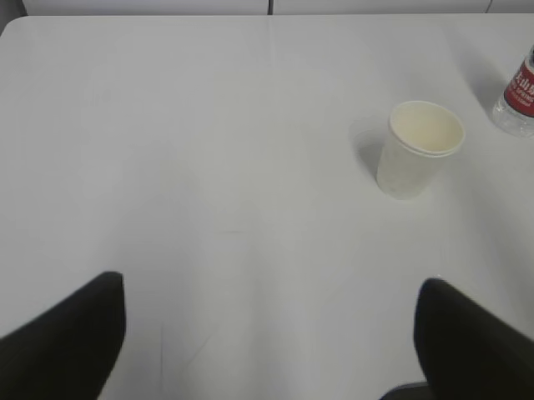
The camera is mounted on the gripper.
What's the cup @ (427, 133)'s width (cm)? About 6 cm
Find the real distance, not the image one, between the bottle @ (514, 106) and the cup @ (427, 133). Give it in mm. About 157 mm
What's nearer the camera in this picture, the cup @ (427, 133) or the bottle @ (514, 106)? The cup
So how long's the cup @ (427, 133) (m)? About 0.10 m
